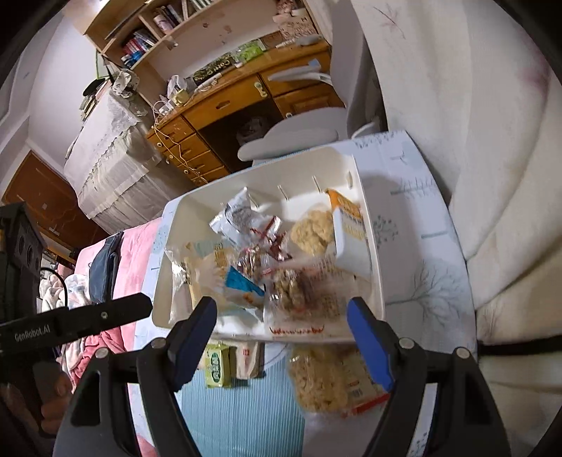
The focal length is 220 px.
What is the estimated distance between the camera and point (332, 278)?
0.23 meters

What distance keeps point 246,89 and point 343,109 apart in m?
0.49

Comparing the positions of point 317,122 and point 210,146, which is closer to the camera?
point 317,122

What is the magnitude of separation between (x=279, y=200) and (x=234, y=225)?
10.6cm

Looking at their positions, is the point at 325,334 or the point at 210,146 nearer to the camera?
the point at 325,334

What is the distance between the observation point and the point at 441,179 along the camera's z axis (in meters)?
0.29

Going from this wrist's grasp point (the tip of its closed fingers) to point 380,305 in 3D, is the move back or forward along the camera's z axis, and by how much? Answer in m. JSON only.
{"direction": "forward", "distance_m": 0.040}

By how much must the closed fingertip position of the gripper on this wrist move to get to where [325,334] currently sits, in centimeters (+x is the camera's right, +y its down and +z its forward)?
(4.5, 6.3, 8.4)

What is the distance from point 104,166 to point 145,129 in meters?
0.52

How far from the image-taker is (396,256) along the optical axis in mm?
265

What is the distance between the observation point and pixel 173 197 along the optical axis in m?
1.48

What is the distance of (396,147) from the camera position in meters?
0.34

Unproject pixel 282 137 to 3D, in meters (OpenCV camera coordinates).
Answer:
(0.002, -0.240, 0.454)

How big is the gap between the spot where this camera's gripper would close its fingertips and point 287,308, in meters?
0.10

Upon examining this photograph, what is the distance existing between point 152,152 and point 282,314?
5.159 feet

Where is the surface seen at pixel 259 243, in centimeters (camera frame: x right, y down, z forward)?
(-3.4, 0.1, 31.7)

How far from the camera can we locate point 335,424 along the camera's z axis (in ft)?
0.64

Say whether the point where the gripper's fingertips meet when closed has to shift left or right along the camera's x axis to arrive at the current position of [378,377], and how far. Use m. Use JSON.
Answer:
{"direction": "right", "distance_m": 0.039}

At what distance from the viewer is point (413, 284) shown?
0.784ft

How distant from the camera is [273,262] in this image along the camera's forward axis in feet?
0.94

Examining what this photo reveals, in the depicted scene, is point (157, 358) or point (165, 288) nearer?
point (157, 358)

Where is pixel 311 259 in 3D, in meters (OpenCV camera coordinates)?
(0.033, 0.020, 0.243)

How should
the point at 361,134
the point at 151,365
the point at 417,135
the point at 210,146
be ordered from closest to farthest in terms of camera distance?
the point at 151,365, the point at 417,135, the point at 361,134, the point at 210,146

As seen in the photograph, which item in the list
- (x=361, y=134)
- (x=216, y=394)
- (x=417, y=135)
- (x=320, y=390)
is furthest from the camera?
(x=361, y=134)

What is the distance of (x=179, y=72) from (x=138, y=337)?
1.73 meters

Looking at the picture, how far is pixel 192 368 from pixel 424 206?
342 mm

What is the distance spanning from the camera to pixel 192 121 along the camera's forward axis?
1028 millimetres
